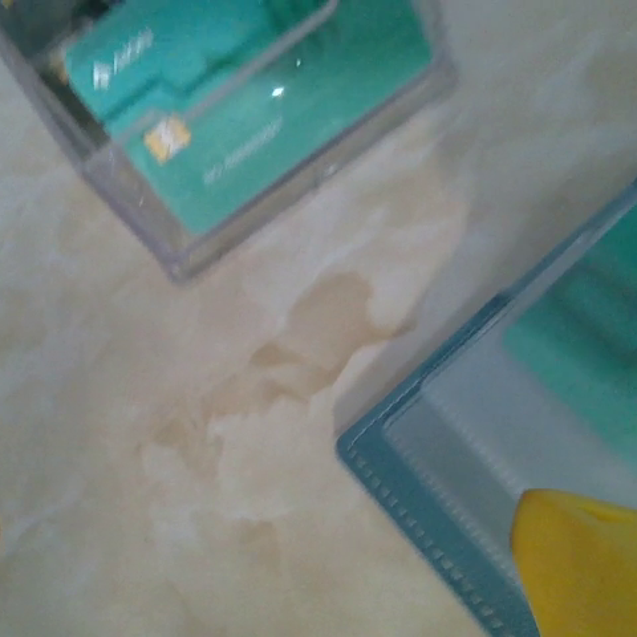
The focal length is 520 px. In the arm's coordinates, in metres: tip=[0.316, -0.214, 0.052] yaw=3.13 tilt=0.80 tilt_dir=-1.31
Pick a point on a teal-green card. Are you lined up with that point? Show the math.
Teal-green card: at (616, 331)
Going straight down, the gripper lands at: (299, 506)
Gap right in the picture ~ 0.077 m
Gap up in the picture ~ 0.038 m
Picture right, in the arm's axes = (cos(yaw), sin(yaw)) = (cos(3.13), sin(3.13)) = (-1.000, 0.012)
Picture up, in the arm's axes = (-sin(yaw), cos(yaw)) = (-0.012, -1.000)
Move = gap right * picture right + gap up * picture up = 0.077 * (-1.000, 0.012) + 0.038 * (-0.012, -1.000) = (-0.077, -0.037) m
Target = tip + move = (0.316, -0.214) + (-0.077, -0.037) = (0.239, -0.251) m
Length of the move = sqrt((-0.077)**2 + (-0.037)**2) = 0.085 m
Lined up (within 0.02 m)? 0.085 >= 0.02, so no
